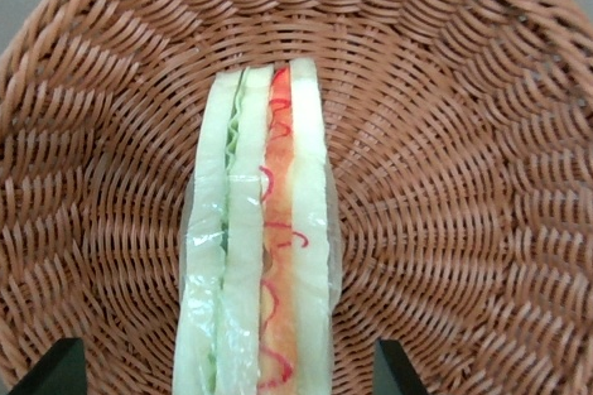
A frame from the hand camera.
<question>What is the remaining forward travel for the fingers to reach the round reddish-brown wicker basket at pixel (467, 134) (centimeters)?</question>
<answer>8.5</answer>
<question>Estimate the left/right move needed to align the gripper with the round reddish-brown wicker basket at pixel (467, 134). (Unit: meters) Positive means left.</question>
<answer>-0.109</answer>
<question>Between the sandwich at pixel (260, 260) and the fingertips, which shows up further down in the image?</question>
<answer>the fingertips</answer>
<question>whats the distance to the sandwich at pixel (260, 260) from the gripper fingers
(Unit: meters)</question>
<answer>0.033</answer>
